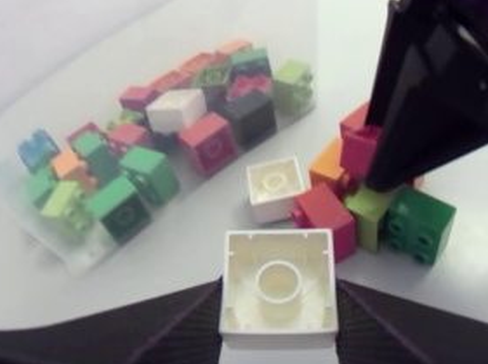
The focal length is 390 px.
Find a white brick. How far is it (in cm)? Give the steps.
Position in the image: (280, 274)
Edge pixels: (276, 232), (279, 334)
Size in the image = sqrt((279 - 276)^2 + (334 - 232)^2) = 102 px
True size: about 2.9 cm
Depth = focal length * true size / size in the image = 390 * 2.9 / 102 = 11.1 cm
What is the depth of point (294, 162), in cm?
24.1
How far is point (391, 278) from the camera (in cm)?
20.0
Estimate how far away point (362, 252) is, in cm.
21.5
